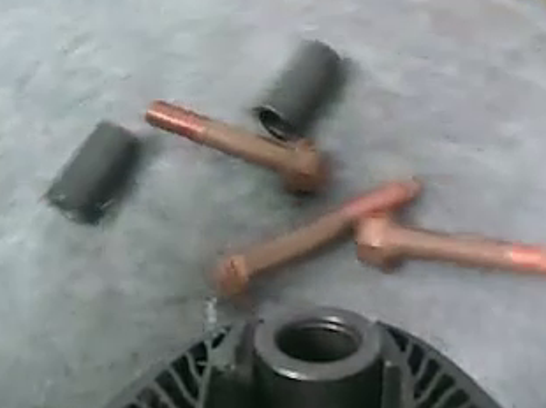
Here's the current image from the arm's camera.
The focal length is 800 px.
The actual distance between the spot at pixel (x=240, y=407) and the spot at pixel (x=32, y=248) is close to 0.181 m.
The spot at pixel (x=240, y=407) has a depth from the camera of 0.120 m.
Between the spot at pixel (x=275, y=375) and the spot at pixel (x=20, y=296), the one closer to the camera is the spot at pixel (x=275, y=375).
